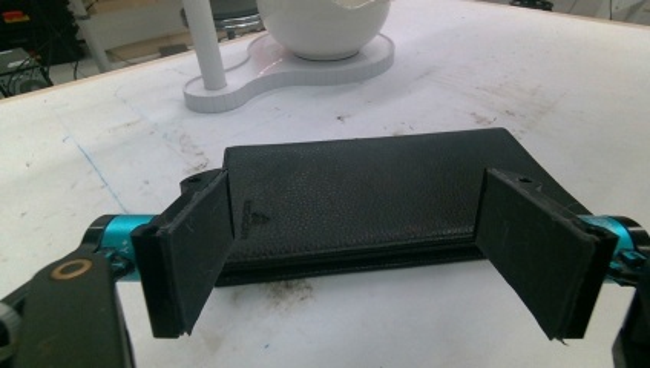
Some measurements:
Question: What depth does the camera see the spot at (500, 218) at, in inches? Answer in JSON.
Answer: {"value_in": 3.6}

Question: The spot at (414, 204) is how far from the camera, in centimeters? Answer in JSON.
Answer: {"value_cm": 17.4}

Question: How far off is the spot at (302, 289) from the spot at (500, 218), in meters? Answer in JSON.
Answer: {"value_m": 0.094}

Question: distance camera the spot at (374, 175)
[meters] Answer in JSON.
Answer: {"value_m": 0.194}

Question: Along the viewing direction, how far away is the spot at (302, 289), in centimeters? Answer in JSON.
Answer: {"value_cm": 15.3}

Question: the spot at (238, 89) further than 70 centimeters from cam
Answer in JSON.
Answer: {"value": false}

